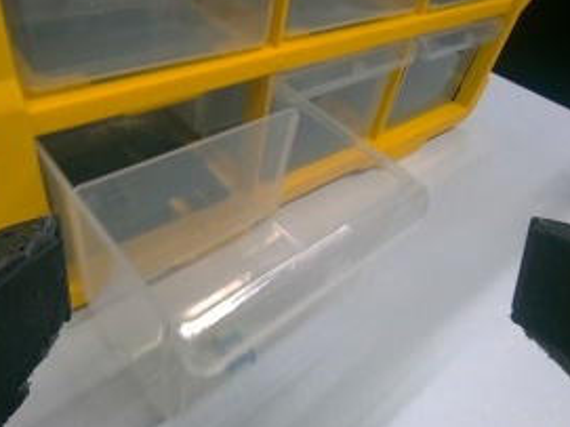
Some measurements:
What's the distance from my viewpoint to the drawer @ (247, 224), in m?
0.261 m.
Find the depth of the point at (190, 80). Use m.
0.192 m.
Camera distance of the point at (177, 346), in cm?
12.3 cm.
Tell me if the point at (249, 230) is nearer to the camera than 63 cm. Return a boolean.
True
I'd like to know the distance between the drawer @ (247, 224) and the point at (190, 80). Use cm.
9.6 cm.
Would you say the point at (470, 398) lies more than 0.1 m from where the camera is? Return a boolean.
True
